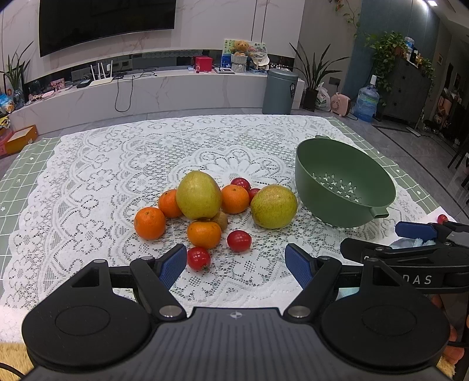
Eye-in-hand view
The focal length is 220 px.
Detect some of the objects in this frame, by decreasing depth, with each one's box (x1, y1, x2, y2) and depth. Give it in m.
blue water bottle: [352, 75, 380, 122], 2.092 m
potted plant: [290, 42, 349, 111], 1.853 m
potted plant: [365, 31, 407, 92], 1.694 m
teddy bear: [231, 40, 249, 56], 1.623 m
red box: [194, 56, 213, 72], 1.589 m
gray trash can: [262, 69, 298, 115], 1.573 m
white router: [89, 60, 113, 87], 1.366 m
green plastic colander: [295, 136, 396, 227], 0.436 m
red cherry tomato: [231, 177, 251, 191], 0.370 m
red cherry tomato: [227, 230, 252, 252], 0.286 m
red cherry tomato: [187, 247, 211, 271], 0.256 m

